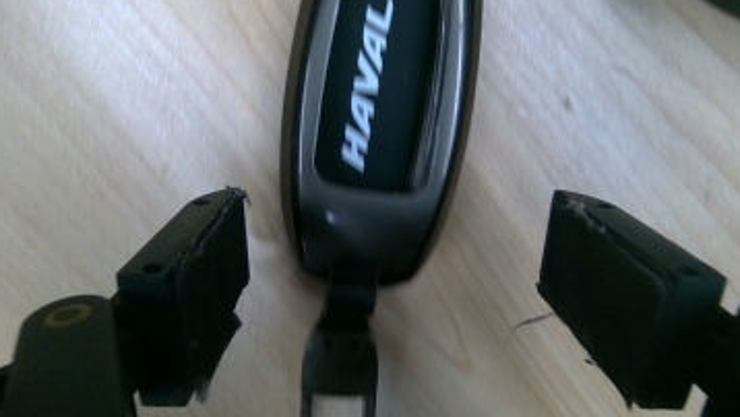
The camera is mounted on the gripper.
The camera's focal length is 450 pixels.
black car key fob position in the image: x=383, y=110
